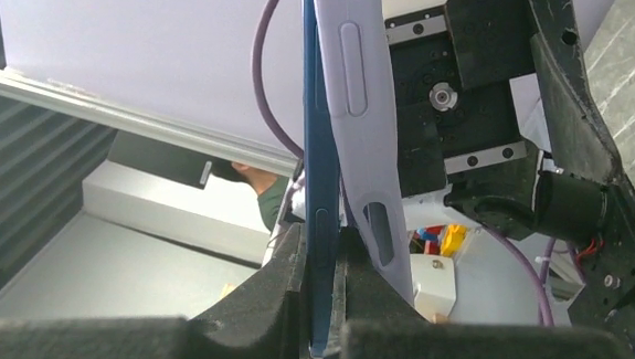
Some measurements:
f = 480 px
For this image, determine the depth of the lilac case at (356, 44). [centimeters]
Roughly 9.0 cm from the viewpoint.
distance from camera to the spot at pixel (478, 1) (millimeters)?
Looks like 249 mm.
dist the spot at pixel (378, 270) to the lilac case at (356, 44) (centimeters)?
About 5.1 cm.
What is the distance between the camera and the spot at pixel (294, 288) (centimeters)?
I'd estimate 9.2 cm.
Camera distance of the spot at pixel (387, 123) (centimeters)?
9.6 cm.
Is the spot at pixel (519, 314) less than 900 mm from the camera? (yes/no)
Yes
